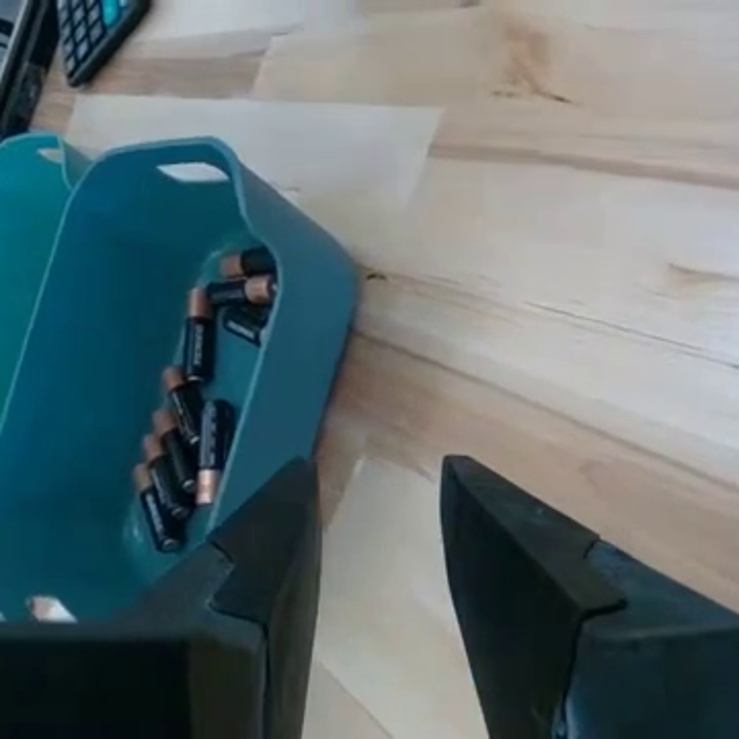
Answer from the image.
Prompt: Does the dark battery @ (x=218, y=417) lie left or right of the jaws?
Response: With respect to the fingers, the dark battery @ (x=218, y=417) is located on the left.

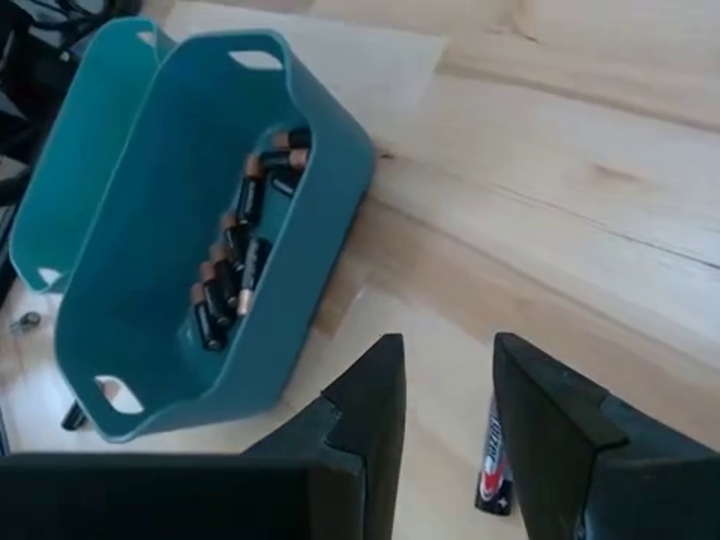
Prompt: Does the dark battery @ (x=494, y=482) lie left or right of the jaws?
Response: With respect to the fingers, the dark battery @ (x=494, y=482) is located on the right.

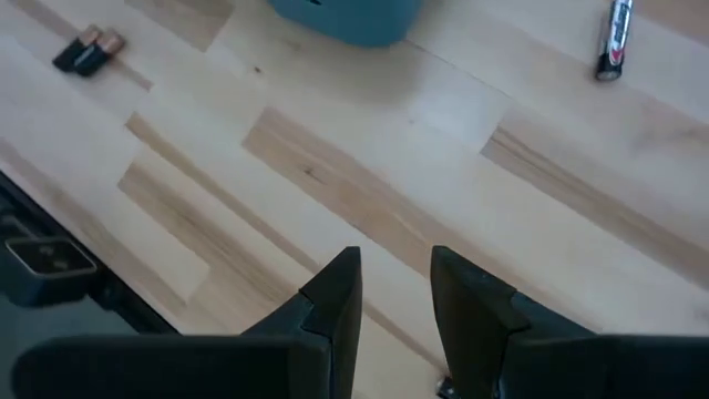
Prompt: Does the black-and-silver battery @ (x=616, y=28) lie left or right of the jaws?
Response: With respect to the fingers, the black-and-silver battery @ (x=616, y=28) is located on the right.

